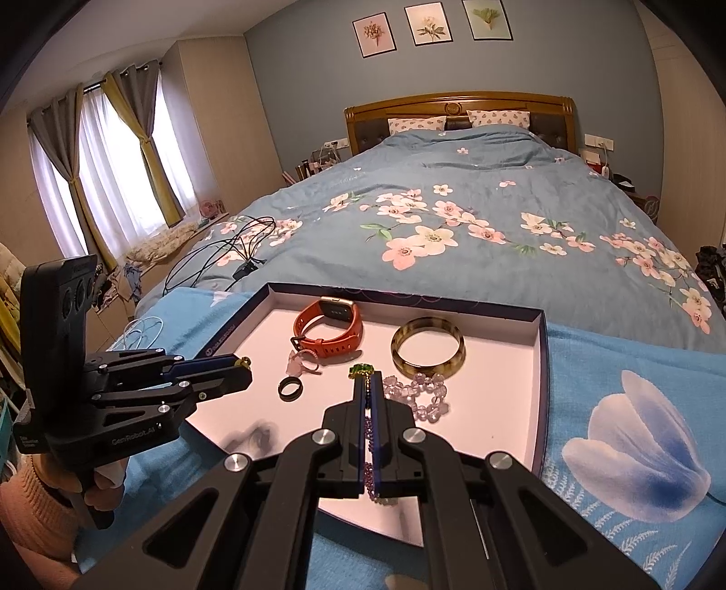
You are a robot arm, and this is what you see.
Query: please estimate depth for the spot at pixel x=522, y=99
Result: 123.8 centimeters
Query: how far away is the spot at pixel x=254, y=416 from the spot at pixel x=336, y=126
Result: 255.4 centimeters
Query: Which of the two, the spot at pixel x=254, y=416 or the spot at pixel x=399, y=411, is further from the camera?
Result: The spot at pixel x=254, y=416
